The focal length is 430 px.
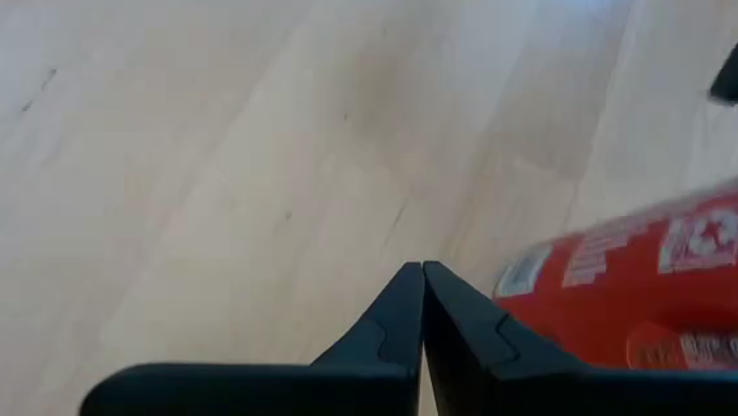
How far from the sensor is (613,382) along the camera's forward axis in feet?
0.112

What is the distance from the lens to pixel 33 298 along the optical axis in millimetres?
140

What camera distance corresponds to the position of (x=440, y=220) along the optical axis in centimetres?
17.0

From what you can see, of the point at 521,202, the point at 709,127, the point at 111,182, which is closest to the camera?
the point at 111,182

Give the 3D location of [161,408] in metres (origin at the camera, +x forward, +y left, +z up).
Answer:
(0.036, 0.018, -0.017)

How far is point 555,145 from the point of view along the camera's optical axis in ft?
0.617

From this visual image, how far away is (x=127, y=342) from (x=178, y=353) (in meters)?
0.017

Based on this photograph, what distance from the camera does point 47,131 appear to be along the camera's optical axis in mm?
154

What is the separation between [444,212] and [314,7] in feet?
0.349

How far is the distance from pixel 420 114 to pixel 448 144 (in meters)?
0.018

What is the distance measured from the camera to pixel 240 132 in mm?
166

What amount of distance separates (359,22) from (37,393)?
0.591 ft

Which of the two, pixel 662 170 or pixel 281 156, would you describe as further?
pixel 662 170

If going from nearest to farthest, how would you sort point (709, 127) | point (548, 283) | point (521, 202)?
point (548, 283), point (521, 202), point (709, 127)

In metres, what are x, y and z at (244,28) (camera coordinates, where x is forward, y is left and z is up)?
(0.177, 0.052, 0.075)

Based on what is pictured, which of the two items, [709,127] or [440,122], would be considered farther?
[709,127]

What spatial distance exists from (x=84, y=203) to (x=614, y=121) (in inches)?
8.88

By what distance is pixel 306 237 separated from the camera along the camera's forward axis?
0.160m

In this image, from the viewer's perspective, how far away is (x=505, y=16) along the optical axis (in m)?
0.202

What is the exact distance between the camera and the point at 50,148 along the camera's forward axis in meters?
0.153

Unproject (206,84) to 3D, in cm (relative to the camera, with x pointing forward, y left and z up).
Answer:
(16.9, 6.5, 4.9)

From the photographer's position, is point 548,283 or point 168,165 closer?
point 548,283

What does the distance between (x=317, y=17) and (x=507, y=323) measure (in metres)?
0.160
